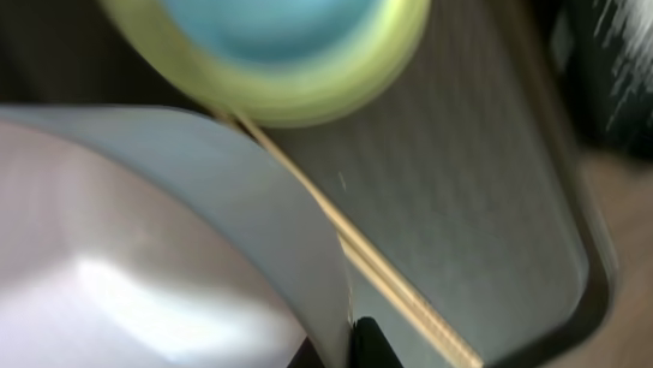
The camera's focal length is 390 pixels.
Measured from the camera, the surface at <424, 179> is 10 inches away.
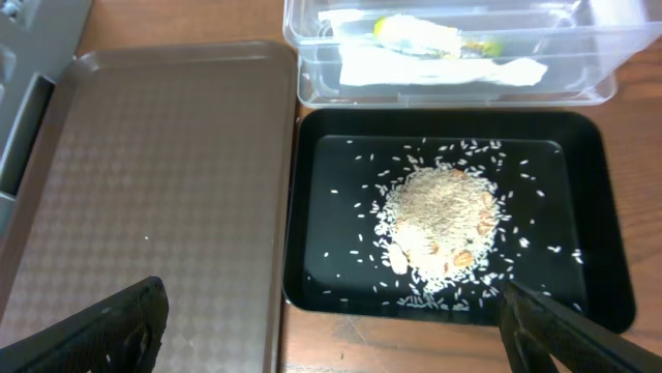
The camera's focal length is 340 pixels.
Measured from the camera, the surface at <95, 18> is 18 inches away.
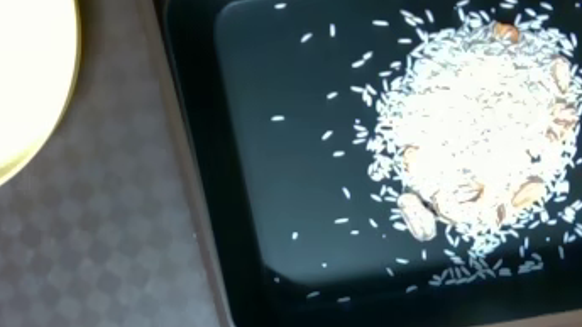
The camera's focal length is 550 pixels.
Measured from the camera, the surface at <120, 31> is 12 inches away.
